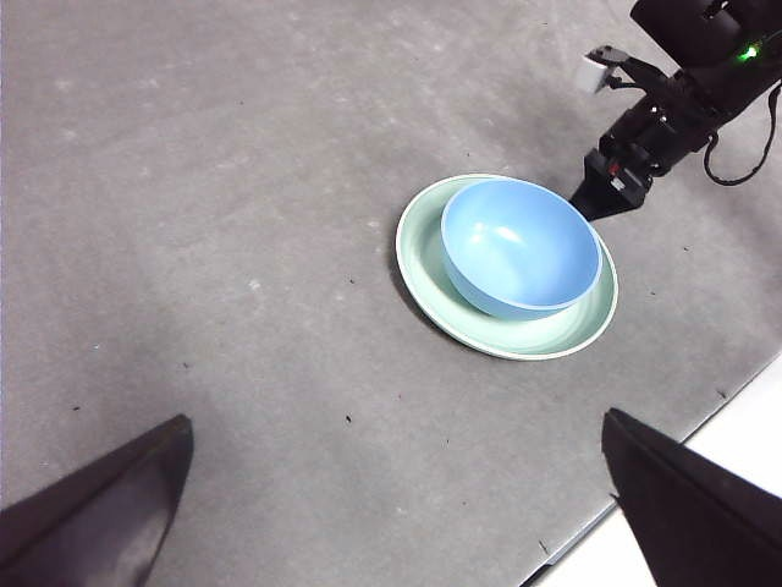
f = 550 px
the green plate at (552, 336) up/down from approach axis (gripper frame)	Down: 5 in.
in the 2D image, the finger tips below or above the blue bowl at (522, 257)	Below.
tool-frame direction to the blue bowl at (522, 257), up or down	Down.
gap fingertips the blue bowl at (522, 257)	16 in.
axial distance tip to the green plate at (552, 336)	13 in.
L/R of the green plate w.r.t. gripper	Right.
